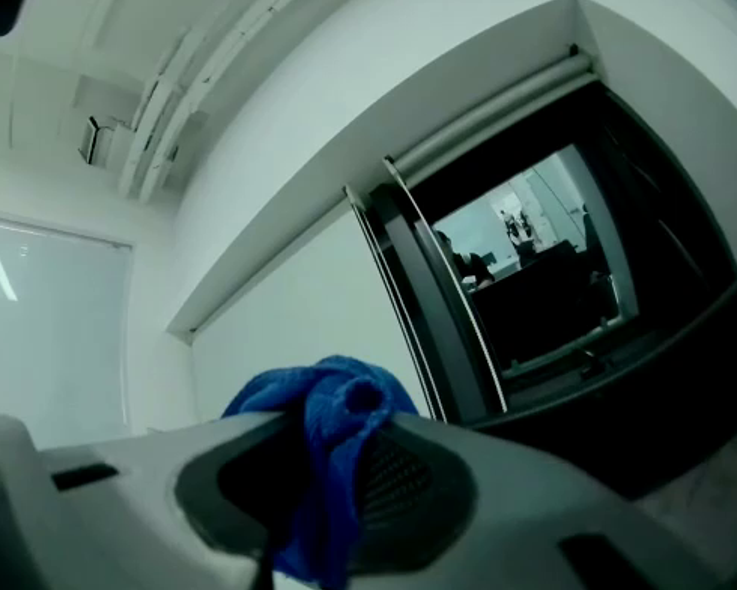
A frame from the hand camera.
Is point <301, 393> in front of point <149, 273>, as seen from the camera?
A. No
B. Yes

B

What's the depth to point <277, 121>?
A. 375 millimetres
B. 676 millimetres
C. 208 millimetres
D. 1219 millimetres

B

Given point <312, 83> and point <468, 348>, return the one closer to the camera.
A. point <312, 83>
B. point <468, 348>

B

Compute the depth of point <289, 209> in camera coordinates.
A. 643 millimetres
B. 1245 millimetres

A

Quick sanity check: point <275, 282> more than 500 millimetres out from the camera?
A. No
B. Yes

B

